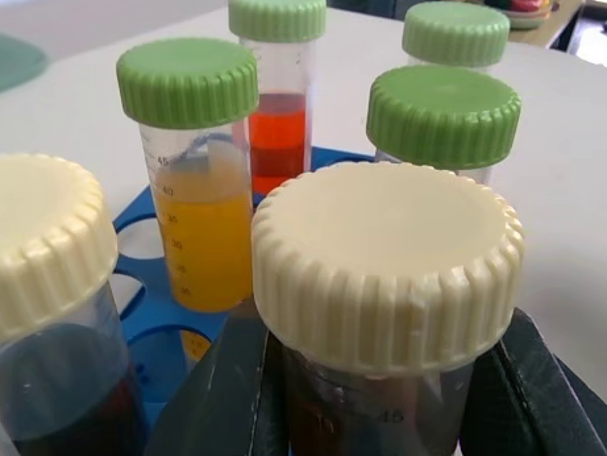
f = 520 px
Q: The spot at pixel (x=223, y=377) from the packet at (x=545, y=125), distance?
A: Not in view.
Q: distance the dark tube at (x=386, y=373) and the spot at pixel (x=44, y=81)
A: Around 45.5 cm.
